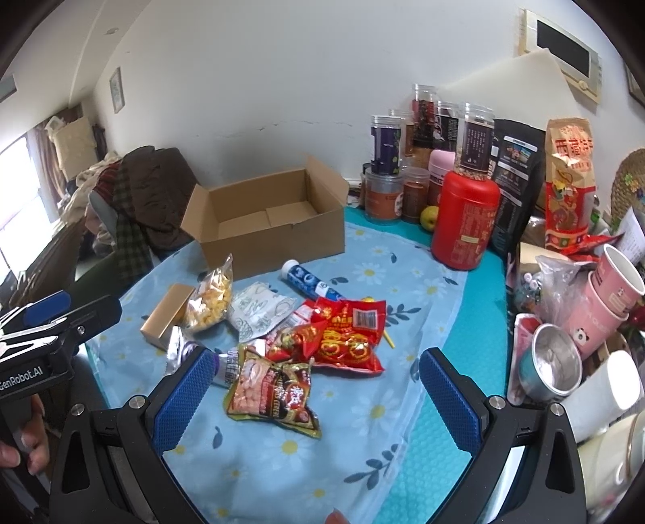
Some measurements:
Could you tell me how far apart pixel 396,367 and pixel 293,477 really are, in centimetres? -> 16.1 centimetres
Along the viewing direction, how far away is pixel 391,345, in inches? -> 11.0 inches
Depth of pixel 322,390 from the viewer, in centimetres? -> 24.6 centimetres
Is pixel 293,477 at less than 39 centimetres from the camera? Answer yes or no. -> Yes
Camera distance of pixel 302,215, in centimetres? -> 53.7 centimetres
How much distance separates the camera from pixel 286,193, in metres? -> 0.567 metres
